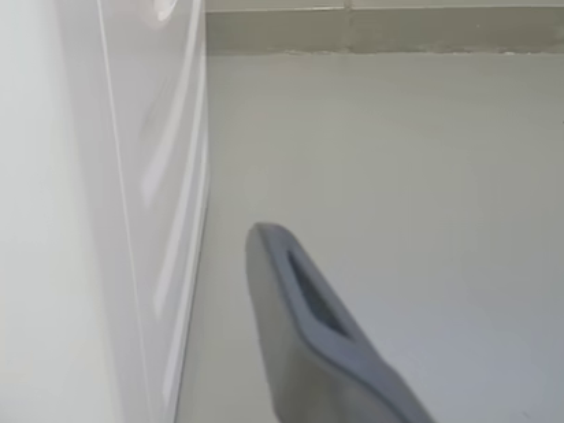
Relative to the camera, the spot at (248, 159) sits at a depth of 0.800 m.
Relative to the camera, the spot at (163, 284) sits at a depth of 0.421 m.
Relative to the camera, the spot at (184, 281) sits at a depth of 0.551 m.
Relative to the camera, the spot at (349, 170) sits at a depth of 0.784 m.
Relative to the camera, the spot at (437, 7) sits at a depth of 0.931 m.
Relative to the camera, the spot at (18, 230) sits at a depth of 0.247 m.
